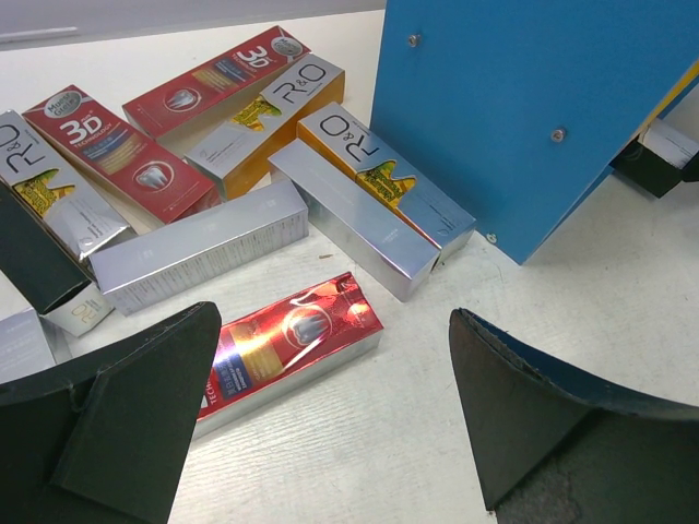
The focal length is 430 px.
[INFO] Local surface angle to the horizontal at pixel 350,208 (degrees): 1 degree
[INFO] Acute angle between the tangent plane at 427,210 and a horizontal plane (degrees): 1 degree
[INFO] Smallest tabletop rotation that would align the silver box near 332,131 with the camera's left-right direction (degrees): 47 degrees
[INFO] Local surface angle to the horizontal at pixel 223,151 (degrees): 1 degree
